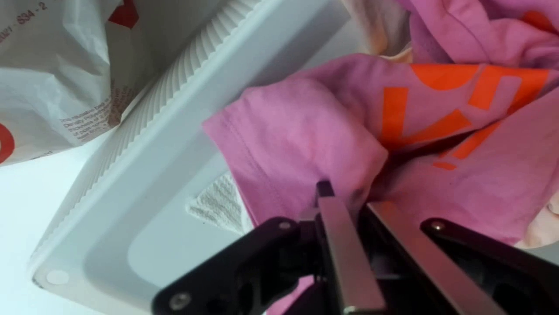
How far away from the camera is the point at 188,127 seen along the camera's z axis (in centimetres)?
18.9

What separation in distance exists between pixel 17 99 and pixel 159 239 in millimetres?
123

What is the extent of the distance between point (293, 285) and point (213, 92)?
0.114 meters

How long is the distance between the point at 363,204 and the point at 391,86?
2.35 inches

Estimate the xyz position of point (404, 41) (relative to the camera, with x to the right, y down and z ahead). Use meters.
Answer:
(0.075, -0.071, 0.194)

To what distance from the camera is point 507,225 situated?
0.163 metres

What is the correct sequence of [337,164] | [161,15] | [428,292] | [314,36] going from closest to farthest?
[428,292], [337,164], [314,36], [161,15]

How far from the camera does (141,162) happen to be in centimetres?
19.2

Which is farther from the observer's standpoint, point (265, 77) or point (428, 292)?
point (265, 77)

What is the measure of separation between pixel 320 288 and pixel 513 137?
0.400 feet

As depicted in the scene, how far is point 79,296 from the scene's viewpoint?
233 mm

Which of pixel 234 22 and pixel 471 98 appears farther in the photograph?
pixel 234 22

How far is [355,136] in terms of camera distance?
0.142m

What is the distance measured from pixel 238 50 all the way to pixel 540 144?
0.155 metres

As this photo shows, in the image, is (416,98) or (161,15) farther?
(161,15)

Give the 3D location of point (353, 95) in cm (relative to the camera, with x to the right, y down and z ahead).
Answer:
(3.7, -3.2, 16.1)

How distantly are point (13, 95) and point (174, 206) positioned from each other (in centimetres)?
11.5

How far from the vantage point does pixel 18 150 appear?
0.222 m

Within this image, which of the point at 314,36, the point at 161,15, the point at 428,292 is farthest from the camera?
the point at 161,15

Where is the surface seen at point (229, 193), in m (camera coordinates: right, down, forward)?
(-0.035, 0.023, 0.216)

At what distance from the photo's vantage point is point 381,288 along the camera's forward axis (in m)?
0.079

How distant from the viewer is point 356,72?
0.160m

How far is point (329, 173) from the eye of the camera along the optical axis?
0.149 meters
